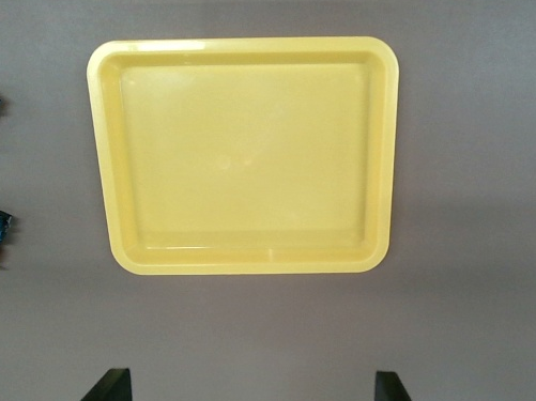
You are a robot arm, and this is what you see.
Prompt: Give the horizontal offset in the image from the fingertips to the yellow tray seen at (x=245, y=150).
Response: It's 1.3 inches to the left.

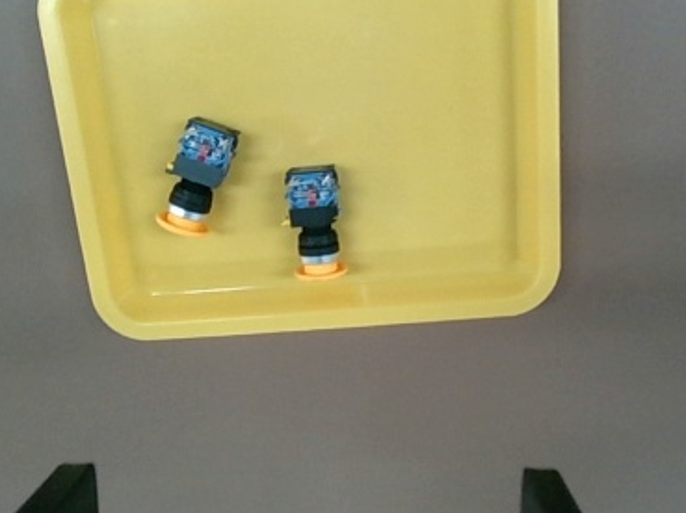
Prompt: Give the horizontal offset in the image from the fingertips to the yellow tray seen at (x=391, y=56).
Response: It's 1.3 inches to the right.

